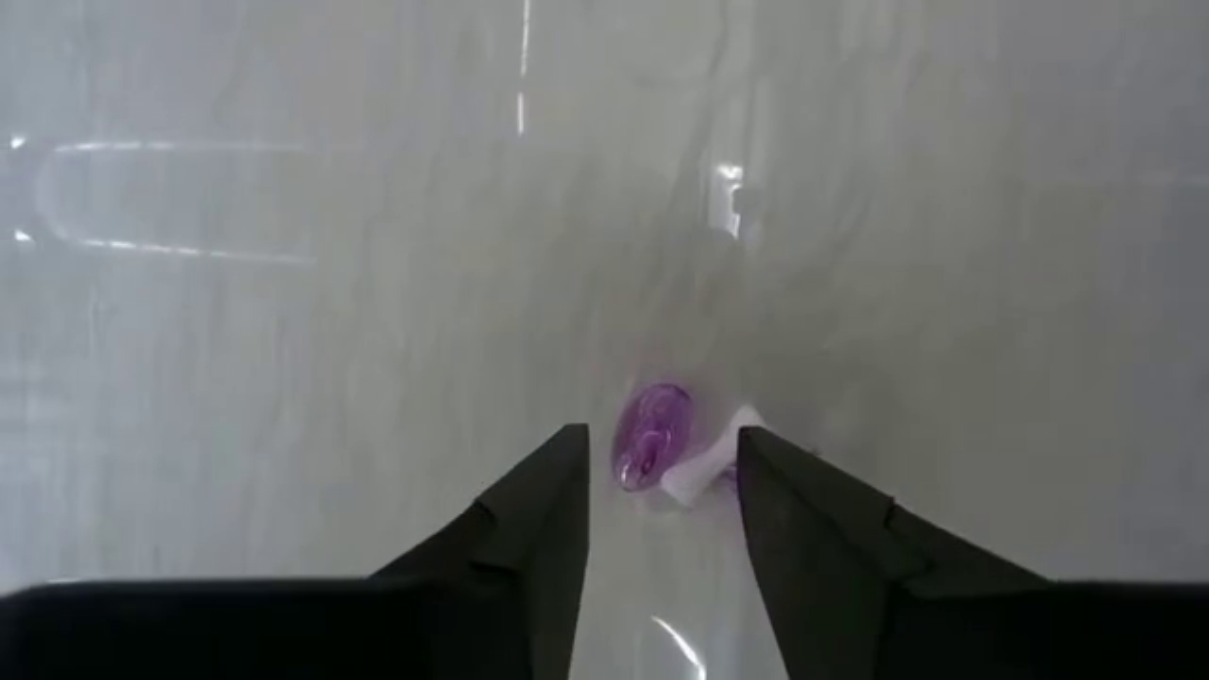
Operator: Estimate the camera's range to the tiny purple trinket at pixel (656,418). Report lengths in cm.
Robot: The tiny purple trinket at pixel (656,418) is at a depth of 13.0 cm.
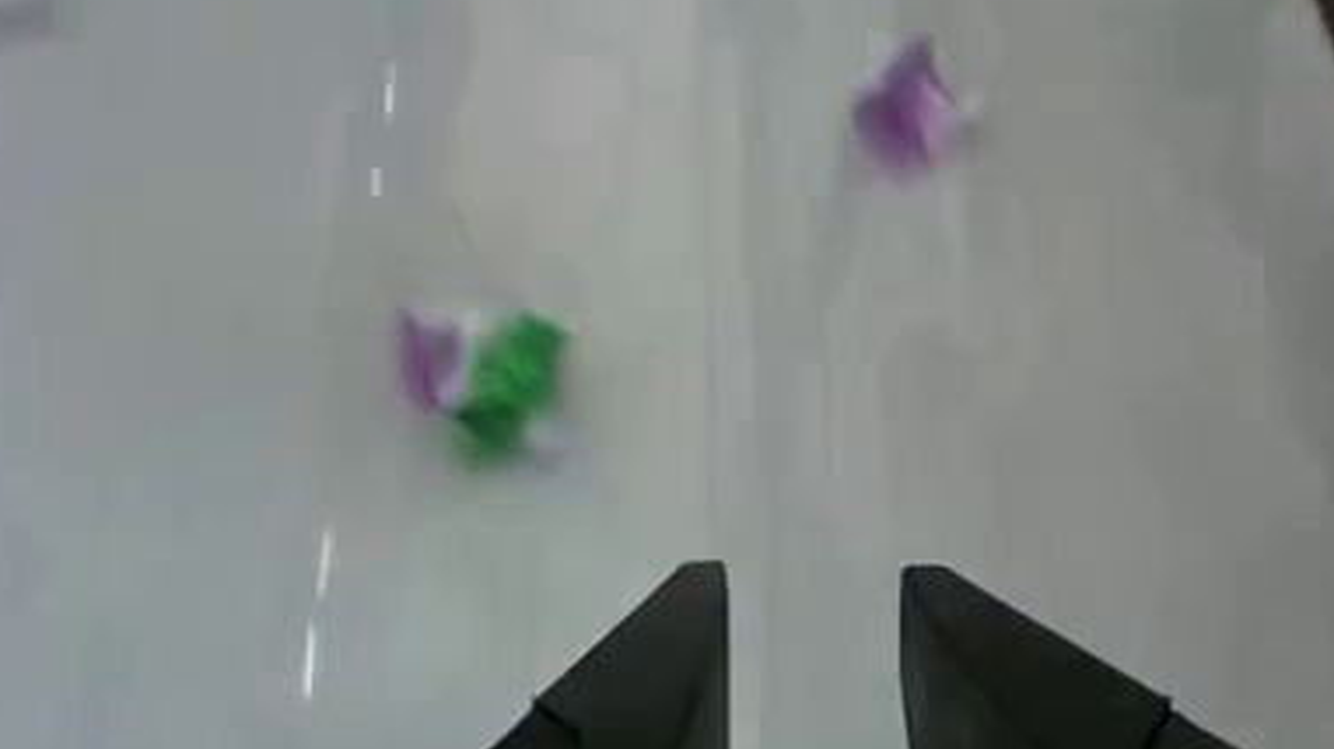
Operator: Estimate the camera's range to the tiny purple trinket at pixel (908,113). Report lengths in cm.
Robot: The tiny purple trinket at pixel (908,113) is at a depth of 31.1 cm.
